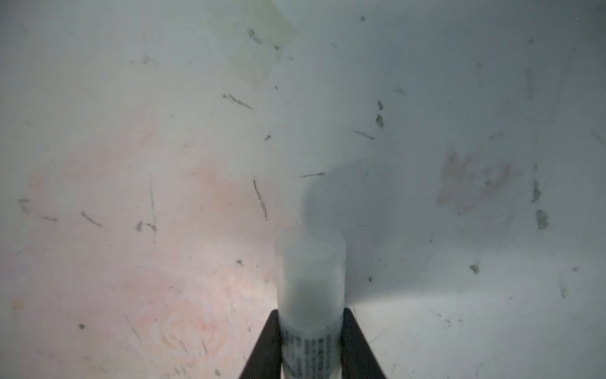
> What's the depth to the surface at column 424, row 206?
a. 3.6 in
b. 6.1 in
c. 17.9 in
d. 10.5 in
a
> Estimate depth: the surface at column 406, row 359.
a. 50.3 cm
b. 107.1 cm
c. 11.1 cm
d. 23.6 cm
c
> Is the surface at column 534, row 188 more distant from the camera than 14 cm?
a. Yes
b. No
b
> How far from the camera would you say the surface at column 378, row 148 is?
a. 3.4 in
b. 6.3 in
a
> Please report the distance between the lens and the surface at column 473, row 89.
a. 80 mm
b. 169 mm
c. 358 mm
a
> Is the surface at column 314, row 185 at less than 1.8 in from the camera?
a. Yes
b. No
b
